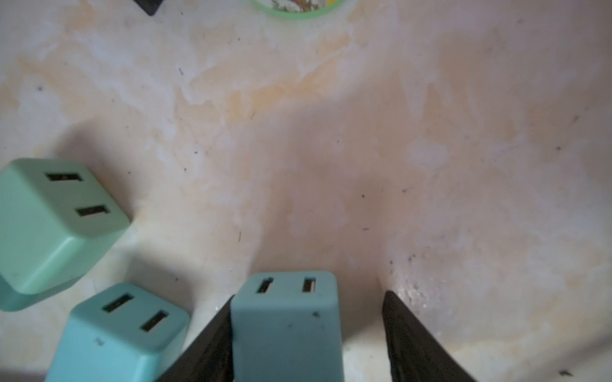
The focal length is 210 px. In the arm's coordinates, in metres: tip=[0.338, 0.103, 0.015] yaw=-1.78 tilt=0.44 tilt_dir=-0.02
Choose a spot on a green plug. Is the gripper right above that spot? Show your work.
Green plug: pixel (56, 218)
Spot straight below the gripper: (307, 308)
Gap right in the image: about -0.094 m
Gap up in the image: about 0.040 m
Image right, in the arm's axes = (cos(yaw), sin(yaw)) = (cos(-1.78), sin(-1.78)) = (-0.208, -0.978)
Image up, in the arm's axes = (-sin(yaw), cos(yaw)) = (0.978, -0.208)
Move = gap right * image right + gap up * image up = -0.094 * (-0.208, -0.978) + 0.040 * (0.978, -0.208) = (0.059, 0.084) m
New position = tip + move = (0.338, 0.103) + (0.059, 0.084) = (0.397, 0.187) m
Length of the move = sqrt(0.059^2 + 0.084^2) = 0.103 m
Lined up (within 0.02 m)? 0.103 >= 0.02, so no
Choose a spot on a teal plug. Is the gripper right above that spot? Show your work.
Teal plug: pixel (122, 330)
Spot straight below the gripper: (307, 308)
Gap right in the image: about -0.074 m
Gap up in the image: about -0.003 m
Image right, in the arm's axes = (cos(yaw), sin(yaw)) = (cos(-1.78), sin(-1.78)) = (-0.208, -0.978)
Image up, in the arm's axes = (-sin(yaw), cos(yaw)) = (0.978, -0.208)
Move = gap right * image right + gap up * image up = -0.074 * (-0.208, -0.978) + (-0.003) * (0.978, -0.208) = (0.012, 0.073) m
New position = tip + move = (0.338, 0.103) + (0.012, 0.073) = (0.350, 0.176) m
Length of the move = sqrt(0.012^2 + 0.073^2) = 0.074 m
Lined up (within 0.02 m)? 0.074 >= 0.02, so no
